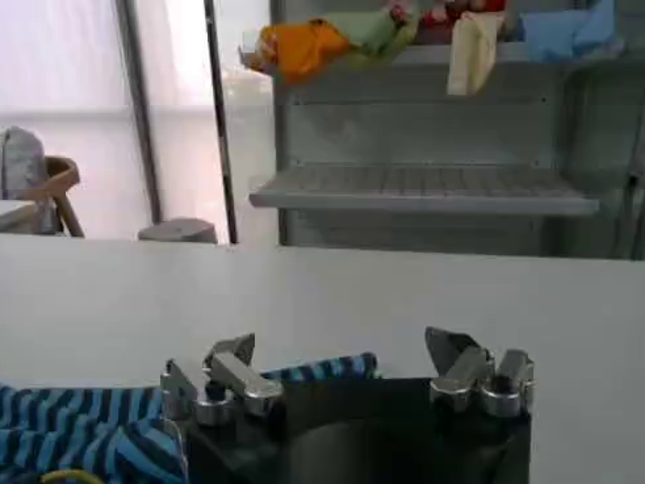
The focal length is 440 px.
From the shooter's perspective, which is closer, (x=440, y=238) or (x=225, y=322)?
(x=225, y=322)

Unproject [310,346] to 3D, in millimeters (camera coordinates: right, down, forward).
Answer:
(-11, 98, 408)

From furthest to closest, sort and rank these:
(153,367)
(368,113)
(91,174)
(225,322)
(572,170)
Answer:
(91,174) → (368,113) → (572,170) → (225,322) → (153,367)

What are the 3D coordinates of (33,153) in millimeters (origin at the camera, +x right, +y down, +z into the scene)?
(-1073, -328, 1637)

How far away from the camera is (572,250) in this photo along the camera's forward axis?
1330 mm

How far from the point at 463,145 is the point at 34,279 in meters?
1.232

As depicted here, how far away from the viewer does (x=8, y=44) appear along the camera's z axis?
6.226ft

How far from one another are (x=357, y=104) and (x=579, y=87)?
65.7cm

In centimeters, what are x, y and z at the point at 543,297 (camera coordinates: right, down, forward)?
(24.6, 6.2, 47.5)

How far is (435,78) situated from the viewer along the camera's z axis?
4.440 feet

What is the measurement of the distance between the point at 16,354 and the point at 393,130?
1.243 meters

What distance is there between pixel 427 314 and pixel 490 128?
110.1 cm

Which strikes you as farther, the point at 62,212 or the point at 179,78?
the point at 179,78

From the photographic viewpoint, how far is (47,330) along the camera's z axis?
45.5 centimetres

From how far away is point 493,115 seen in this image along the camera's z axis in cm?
135.4

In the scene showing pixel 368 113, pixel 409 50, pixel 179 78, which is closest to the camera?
pixel 409 50

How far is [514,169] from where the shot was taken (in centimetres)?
137.7

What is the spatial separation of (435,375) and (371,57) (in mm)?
853

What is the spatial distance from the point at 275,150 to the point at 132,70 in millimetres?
754

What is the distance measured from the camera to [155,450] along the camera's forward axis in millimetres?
271

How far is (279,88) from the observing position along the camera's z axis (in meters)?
1.466

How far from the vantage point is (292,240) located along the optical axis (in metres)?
1.619

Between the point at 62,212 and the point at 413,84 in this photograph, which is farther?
the point at 62,212
